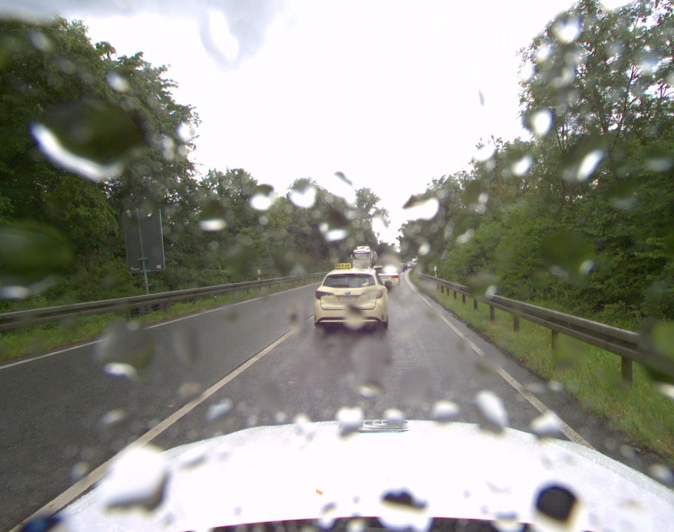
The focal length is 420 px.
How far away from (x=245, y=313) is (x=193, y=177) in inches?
368

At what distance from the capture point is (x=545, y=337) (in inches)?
295

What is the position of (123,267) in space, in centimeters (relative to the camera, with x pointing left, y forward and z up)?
(810, 1685, -4)

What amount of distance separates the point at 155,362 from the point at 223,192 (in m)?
30.8

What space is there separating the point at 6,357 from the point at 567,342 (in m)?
9.70

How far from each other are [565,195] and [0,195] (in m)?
18.0

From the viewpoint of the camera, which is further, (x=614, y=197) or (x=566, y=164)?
(x=566, y=164)

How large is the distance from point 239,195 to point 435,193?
2371 cm

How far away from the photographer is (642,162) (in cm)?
1031

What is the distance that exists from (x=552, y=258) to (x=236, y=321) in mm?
10897

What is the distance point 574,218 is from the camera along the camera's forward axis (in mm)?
14270

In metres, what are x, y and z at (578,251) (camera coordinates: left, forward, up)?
(-7.48, 12.46, 0.46)

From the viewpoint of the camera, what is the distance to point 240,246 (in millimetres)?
29964

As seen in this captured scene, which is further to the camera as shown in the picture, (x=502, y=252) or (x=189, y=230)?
(x=189, y=230)

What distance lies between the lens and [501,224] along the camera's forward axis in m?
22.2

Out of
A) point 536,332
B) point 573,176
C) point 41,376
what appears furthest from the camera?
point 573,176

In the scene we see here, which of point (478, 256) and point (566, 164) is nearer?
point (566, 164)

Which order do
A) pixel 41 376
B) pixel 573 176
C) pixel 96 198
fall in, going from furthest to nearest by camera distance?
pixel 573 176 > pixel 96 198 > pixel 41 376

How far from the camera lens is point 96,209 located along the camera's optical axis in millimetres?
13733

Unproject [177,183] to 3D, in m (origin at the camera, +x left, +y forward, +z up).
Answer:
(7.36, 20.29, 3.82)

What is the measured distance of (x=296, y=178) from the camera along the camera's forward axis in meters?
59.0

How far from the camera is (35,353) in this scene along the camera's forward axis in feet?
26.6

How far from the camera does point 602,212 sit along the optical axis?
38.8 feet
